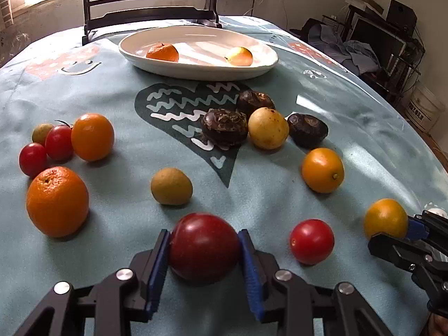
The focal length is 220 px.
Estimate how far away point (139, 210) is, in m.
0.14
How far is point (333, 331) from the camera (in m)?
0.05
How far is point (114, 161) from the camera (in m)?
0.17
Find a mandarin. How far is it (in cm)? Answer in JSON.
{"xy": [162, 52], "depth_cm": 23.6}
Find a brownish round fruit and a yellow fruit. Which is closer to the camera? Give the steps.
Brownish round fruit: pixel (171, 186), depth ≈ 13.5 cm
Yellow fruit: pixel (240, 57), depth ≈ 26.6 cm
Comparison: 13.5 < 26.6
Closer: brownish round fruit
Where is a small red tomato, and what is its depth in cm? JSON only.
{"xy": [311, 242], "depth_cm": 11.4}
